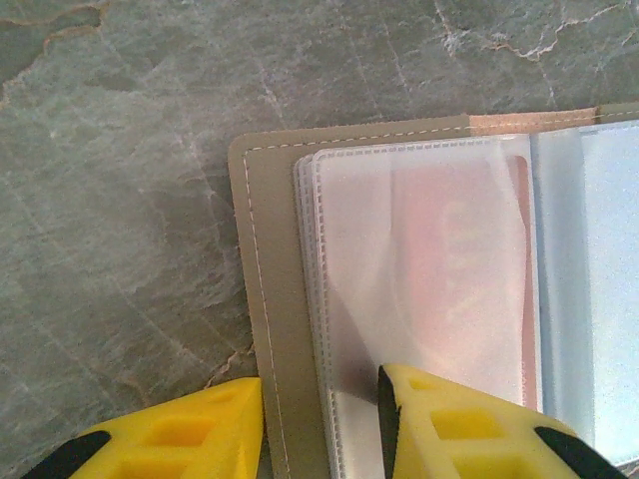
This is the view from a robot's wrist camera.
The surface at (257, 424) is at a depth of 9 cm.
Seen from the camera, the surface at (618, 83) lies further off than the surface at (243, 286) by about 2 cm.
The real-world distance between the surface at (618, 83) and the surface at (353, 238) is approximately 10 cm.
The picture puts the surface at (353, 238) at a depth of 9 cm.
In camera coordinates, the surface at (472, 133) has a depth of 10 cm.
